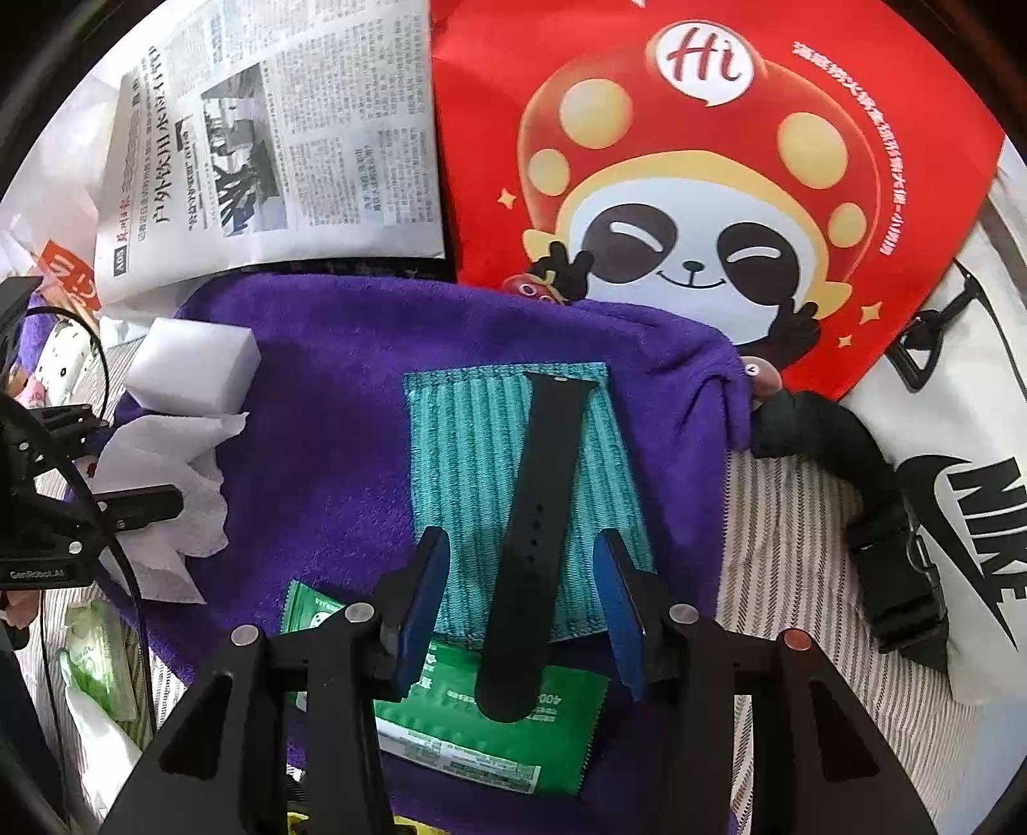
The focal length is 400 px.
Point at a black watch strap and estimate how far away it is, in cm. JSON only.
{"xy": [515, 653], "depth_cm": 11.6}
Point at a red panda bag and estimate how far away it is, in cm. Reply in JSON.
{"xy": [778, 175], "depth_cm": 9.6}
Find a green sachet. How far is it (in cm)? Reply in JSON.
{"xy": [436, 729], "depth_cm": 10.9}
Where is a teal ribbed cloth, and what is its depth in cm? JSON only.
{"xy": [468, 415], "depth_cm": 16.5}
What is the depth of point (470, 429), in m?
0.161
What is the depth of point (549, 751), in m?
0.102
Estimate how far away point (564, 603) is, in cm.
12.7
